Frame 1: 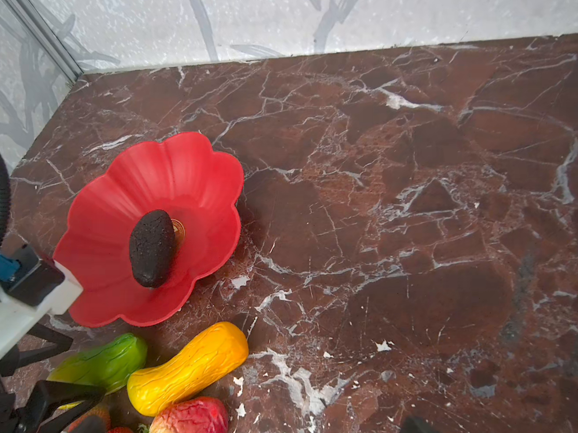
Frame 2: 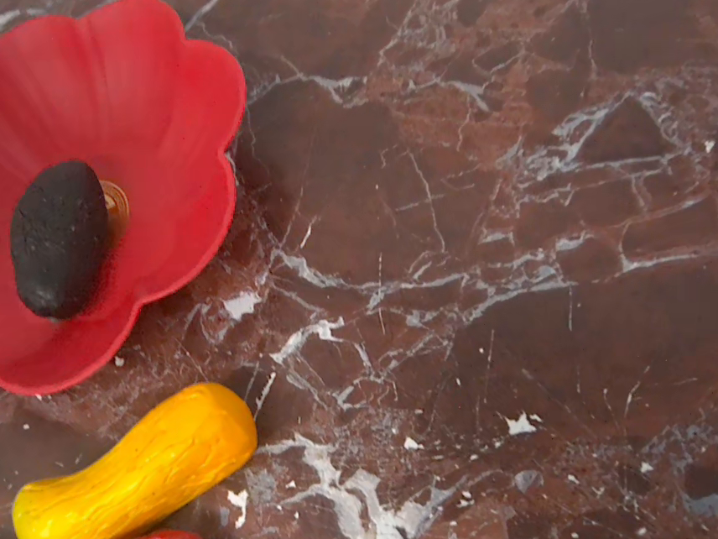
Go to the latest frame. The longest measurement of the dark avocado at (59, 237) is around 3.3 inches.
